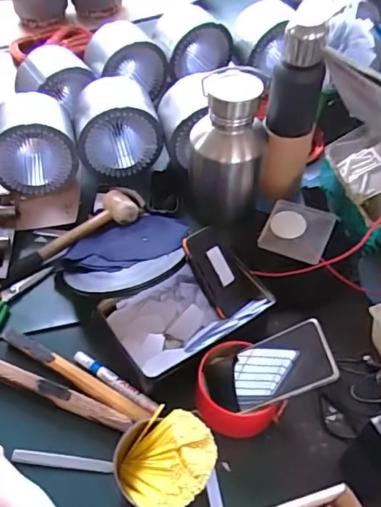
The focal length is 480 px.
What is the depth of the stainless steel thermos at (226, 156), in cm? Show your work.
Opposite edges: (239, 68), (214, 224)
Physical size parallel to the image plane ~ 24.9 cm
Size in pixels = sqrt((239 - 214)**2 + (224 - 68)**2) = 158 px
Depth = focal length * physical size / size in pixels = 480 * 24.9 / 158 = 75.6 cm
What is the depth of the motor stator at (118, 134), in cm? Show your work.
Opposite edges: (119, 75), (119, 179)
Physical size parallel to the image plane ~ 19.4 cm
Size in pixels = 179 - 75 = 104 px
Depth = focal length * physical size / size in pixels = 480 * 19.4 / 104 = 89.5 cm
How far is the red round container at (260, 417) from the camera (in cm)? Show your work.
Opposite edges: (206, 352), (258, 434)
Physical size parallel to the image plane ~ 12.5 cm
Size in pixels = sqrt((258 - 206)**2 + (434 - 352)**2) = 97 px
Depth = focal length * physical size / size in pixels = 480 * 12.5 / 97 = 61.9 cm
